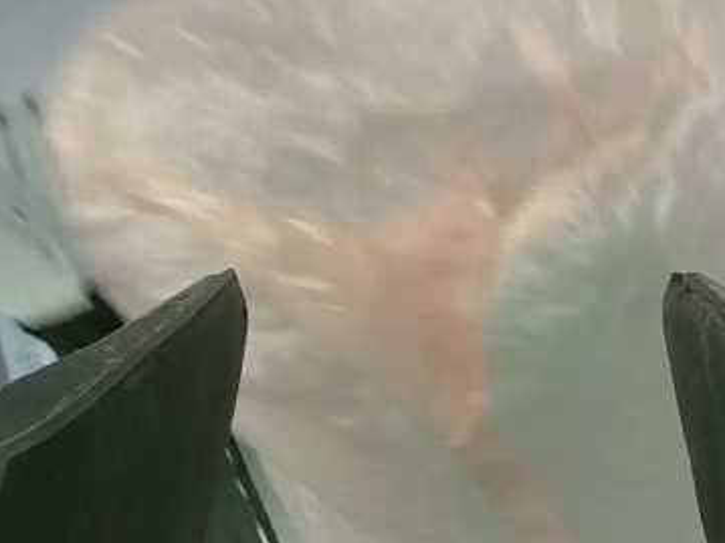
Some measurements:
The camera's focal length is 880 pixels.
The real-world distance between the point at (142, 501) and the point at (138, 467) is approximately 0.5 cm.
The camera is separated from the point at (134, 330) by 11.6 cm.
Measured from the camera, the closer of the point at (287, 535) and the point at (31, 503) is the point at (31, 503).
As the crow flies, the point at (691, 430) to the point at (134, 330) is 8.2 cm.
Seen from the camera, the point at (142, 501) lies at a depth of 10.8 cm.
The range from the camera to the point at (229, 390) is 14.3 cm.
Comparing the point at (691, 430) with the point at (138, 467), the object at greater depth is the point at (691, 430).
